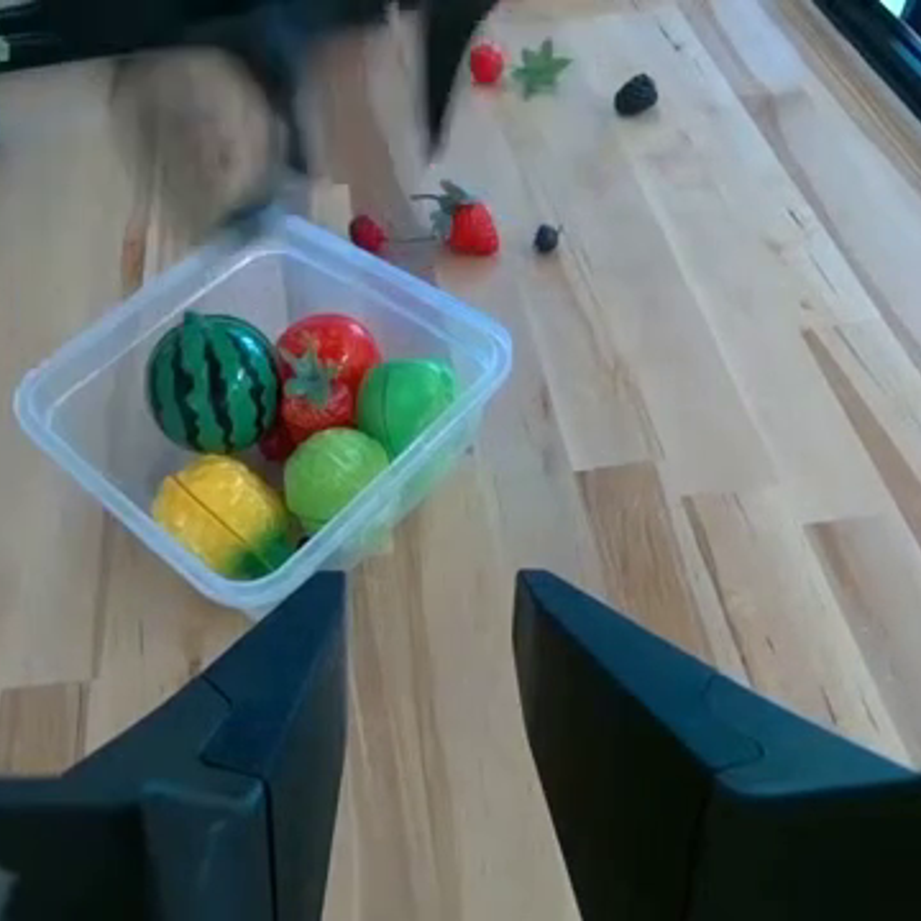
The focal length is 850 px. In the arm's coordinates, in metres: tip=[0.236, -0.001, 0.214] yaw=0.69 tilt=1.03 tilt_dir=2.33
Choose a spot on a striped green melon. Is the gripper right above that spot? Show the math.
Striped green melon: pixel (213, 369)
Spot straight below the gripper: below the image
Offset right in the image ≈ -0.097 m
Offset up in the image ≈ 0.209 m
Image right, in the arm's axes = (cos(yaw), sin(yaw)) = (cos(0.69), sin(0.69)) = (0.771, 0.637)
Image up, in the arm's axes = (-sin(yaw), cos(yaw)) = (-0.637, 0.771)
Move = offset right × image right + offset up × image up = -0.097 × (0.771, 0.637) + 0.209 × (-0.637, 0.771) = (-0.208, 0.099) m
New position = tip + move = (0.236, -0.001) + (-0.208, 0.099) = (0.028, 0.098) m
Distance to move = √((-0.208)² + 0.099²) = 0.230 m
Lined up (within 0.02 m)? 0.230 ≥ 0.02, so no
